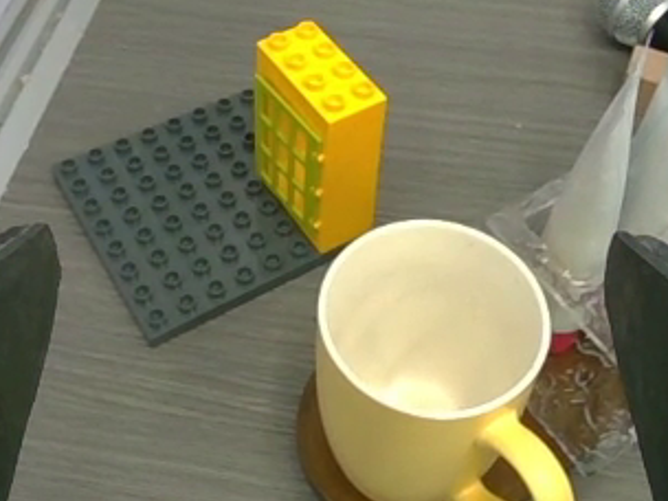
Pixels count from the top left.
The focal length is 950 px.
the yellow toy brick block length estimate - 4.4 inches
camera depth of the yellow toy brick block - 16.8 inches
